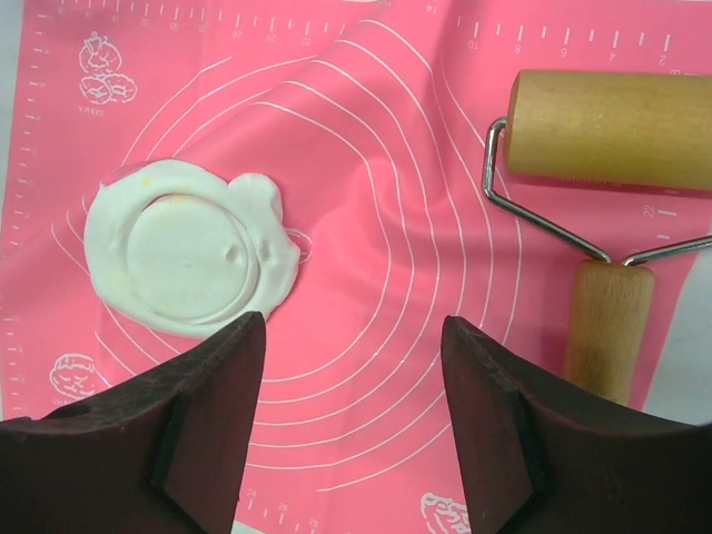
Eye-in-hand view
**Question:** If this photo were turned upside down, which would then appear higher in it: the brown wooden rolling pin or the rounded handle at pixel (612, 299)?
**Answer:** The rounded handle

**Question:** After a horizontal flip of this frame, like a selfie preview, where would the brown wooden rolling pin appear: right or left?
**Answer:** Left

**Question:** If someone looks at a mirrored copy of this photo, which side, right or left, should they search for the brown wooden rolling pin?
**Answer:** Left

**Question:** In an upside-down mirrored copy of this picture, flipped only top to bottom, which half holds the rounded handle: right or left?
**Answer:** Right

